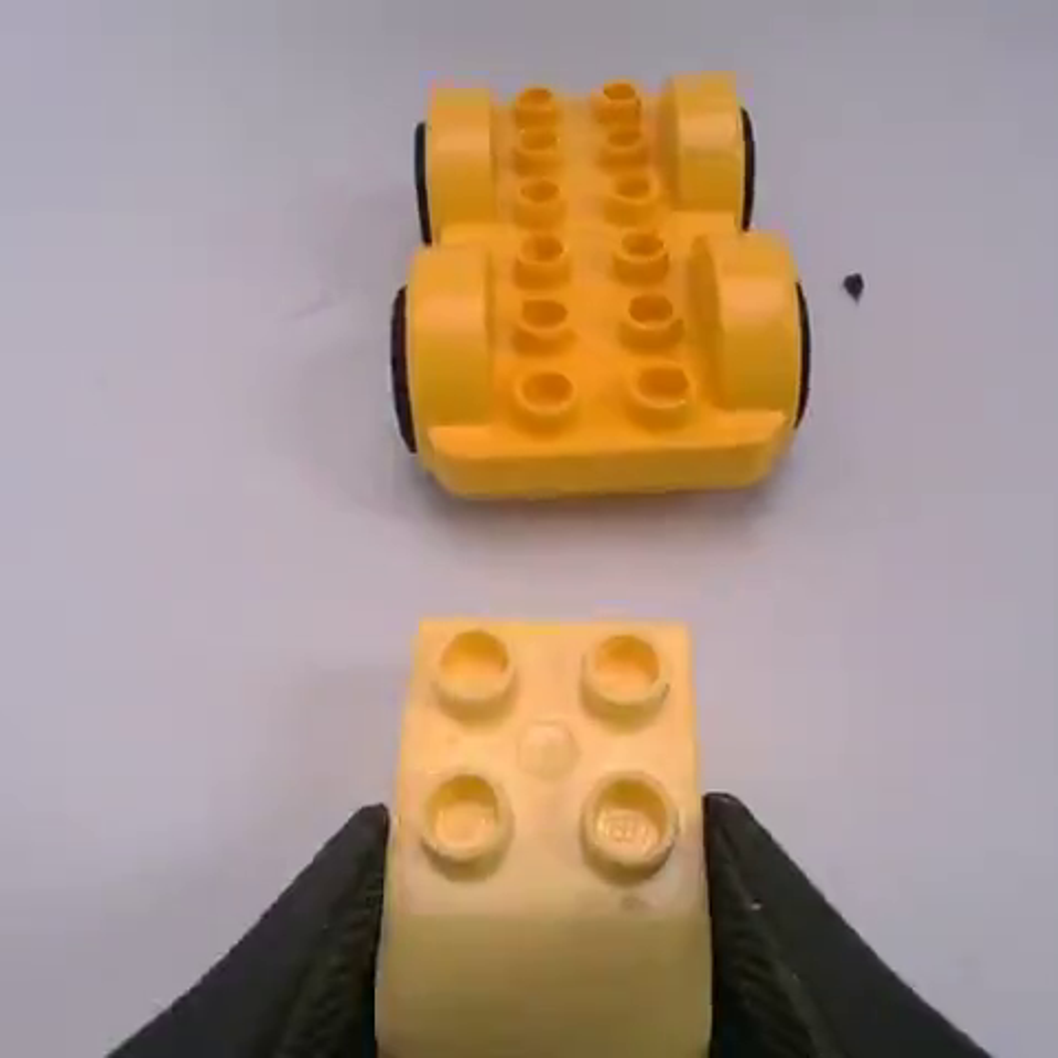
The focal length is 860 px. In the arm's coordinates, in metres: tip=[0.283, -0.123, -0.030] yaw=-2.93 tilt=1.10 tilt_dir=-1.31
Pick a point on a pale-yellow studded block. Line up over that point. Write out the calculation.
Pale-yellow studded block: pixel (547, 924)
Spot straight below the gripper: (547, 849)
Offset right in the image ≈ 0.000 m
Offset up in the image ≈ -0.009 m
Image right, in the arm's axes = (cos(yaw), sin(yaw)) = (cos(-2.93), sin(-2.93)) = (-0.978, -0.210)
Image up, in the arm's axes = (-sin(yaw), cos(yaw)) = (0.210, -0.978)
Move = offset right × image right + offset up × image up = 0.000 × (-0.978, -0.210) + (-0.009) × (0.210, -0.978) = (-0.002, 0.009) m
Target = tip + move = (0.283, -0.123) + (-0.002, 0.009) = (0.281, -0.114) m
Distance to move = √((-0.002)² + 0.009²) = 0.009 m
Lined up before the move (within 0.02 m)? 0.009 < 0.02, so yes
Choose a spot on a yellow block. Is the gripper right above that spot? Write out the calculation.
Yellow block: pixel (605, 340)
Spot straight below the gripper: (547, 849)
Offset right in the image ≈ 0.010 m
Offset up in the image ≈ 0.075 m
Image right, in the arm's axes = (cos(yaw), sin(yaw)) = (cos(-2.93), sin(-2.93)) = (-0.978, -0.210)
Image up, in the arm's axes = (-sin(yaw), cos(yaw)) = (0.210, -0.978)
Move = offset right × image right + offset up × image up = 0.010 × (-0.978, -0.210) + 0.075 × (0.210, -0.978) = (0.006, -0.075) m
Target = tip + move = (0.283, -0.123) + (0.006, -0.075) = (0.289, -0.198) m
Distance to move = √(0.006² + (-0.075)²) = 0.075 m
Lined up (within 0.02 m)? 0.075 ≥ 0.02, so no
